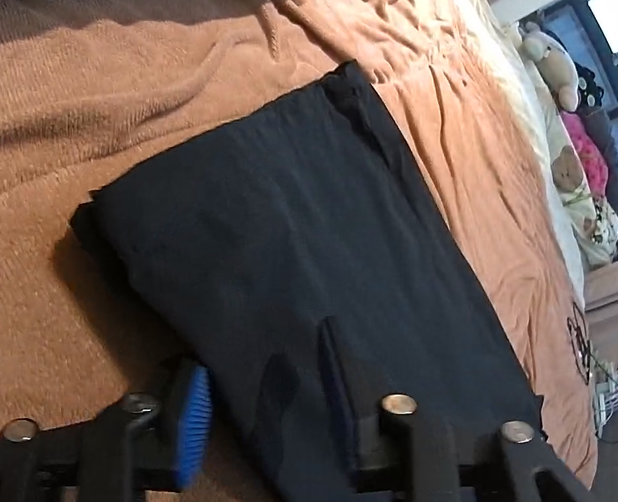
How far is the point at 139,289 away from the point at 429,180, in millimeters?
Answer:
Around 280 millimeters.
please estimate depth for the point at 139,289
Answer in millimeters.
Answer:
Around 103 millimeters.
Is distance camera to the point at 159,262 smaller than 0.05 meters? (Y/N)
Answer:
N.
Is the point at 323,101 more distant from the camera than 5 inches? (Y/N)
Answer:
Y.
